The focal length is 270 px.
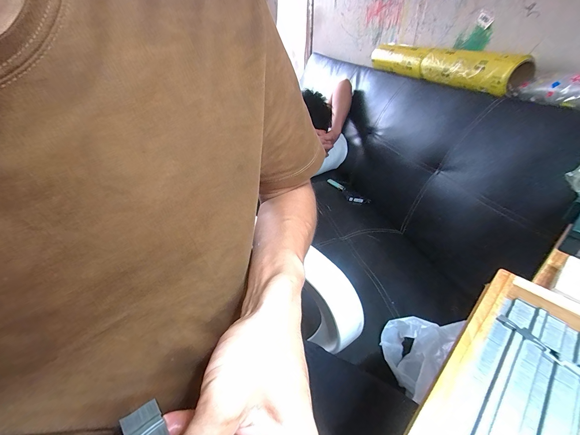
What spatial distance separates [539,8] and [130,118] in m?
0.951

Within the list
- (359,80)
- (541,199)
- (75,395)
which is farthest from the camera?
(359,80)

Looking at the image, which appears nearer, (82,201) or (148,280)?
(82,201)

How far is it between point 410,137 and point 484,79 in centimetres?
24.4

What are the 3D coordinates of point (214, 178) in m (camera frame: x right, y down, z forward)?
(-0.063, -0.032, 0.222)

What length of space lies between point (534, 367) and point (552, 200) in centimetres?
51.2

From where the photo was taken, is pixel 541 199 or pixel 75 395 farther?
pixel 541 199

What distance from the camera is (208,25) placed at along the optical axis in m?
0.179

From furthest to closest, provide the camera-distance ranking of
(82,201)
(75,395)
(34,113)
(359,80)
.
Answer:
(359,80)
(75,395)
(82,201)
(34,113)

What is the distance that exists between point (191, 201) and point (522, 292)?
27.6cm

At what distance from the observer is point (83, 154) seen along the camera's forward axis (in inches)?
5.74

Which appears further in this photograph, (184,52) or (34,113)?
(184,52)

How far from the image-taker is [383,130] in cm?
104.5

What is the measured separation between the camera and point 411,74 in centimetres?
100.4

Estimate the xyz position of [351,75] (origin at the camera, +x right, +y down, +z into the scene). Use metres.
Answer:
(0.318, -0.738, 1.382)

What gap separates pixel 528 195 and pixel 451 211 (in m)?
0.193

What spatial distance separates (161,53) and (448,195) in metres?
0.790

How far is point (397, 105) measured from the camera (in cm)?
99.8

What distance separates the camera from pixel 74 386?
214mm

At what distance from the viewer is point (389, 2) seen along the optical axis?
1.210 metres

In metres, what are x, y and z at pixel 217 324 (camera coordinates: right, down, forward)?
(-0.074, 0.109, 0.272)

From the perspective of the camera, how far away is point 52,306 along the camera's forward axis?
0.581 ft

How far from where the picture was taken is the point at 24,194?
0.450 ft
